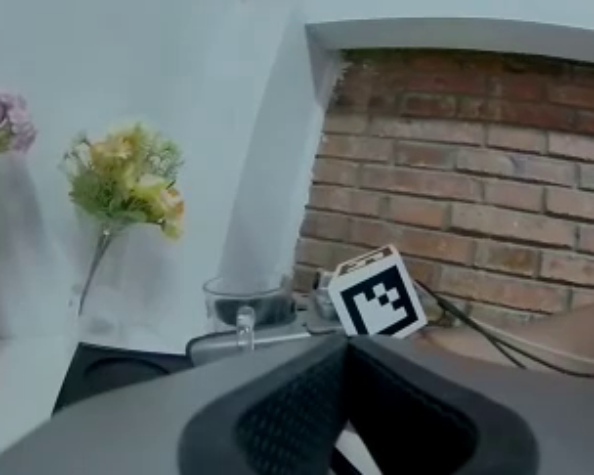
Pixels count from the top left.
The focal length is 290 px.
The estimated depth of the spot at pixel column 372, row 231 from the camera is 55.9 cm.
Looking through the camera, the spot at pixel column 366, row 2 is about 45.2 cm away.
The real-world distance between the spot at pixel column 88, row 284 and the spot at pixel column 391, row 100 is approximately 63.5 cm.
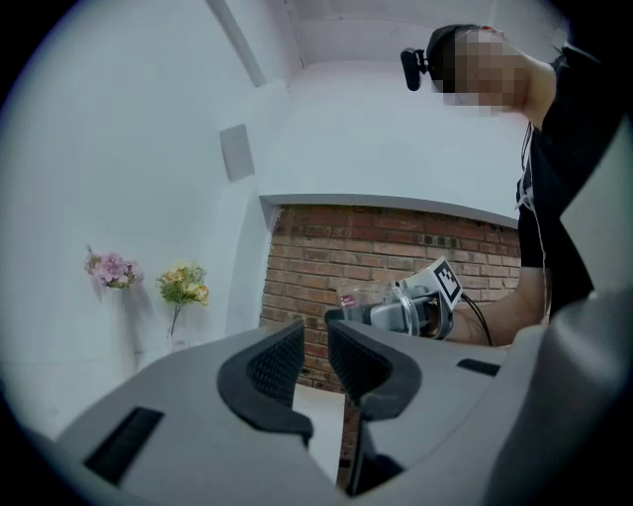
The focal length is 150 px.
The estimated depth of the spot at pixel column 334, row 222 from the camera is 66.7 cm.
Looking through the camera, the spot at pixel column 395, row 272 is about 57.1 cm away.
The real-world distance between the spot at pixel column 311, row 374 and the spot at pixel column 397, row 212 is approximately 81.6 cm.
